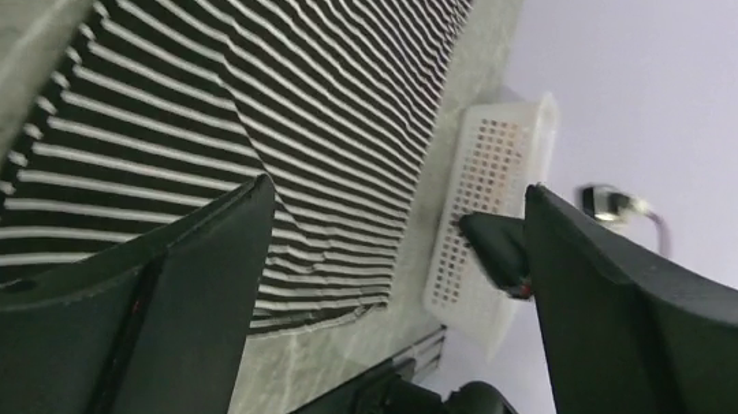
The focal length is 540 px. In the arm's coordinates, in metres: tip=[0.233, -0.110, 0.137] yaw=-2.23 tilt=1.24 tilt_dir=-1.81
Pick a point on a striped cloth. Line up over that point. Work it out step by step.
Striped cloth: pixel (274, 30)
Where the gripper would land: (71, 118)
Offset right in the picture ≈ 0.118 m
Offset up in the picture ≈ -0.001 m
Picture right, in the arm's axes = (cos(yaw), sin(yaw)) = (cos(-2.23), sin(-2.23)) = (-0.612, -0.790)
Picture up, in the arm's axes = (-sin(yaw), cos(yaw)) = (0.790, -0.612)
Move = offset right * picture right + offset up * picture up = 0.118 * (-0.612, -0.790) + (-0.001) * (0.790, -0.612) = (-0.073, -0.093) m
New position = tip + move = (0.233, -0.110) + (-0.073, -0.093) = (0.160, -0.203) m
Distance to move = sqrt((-0.073)^2 + (-0.093)^2) = 0.118 m
Lined up already (within 0.02 m)? 0.118 >= 0.02, so no
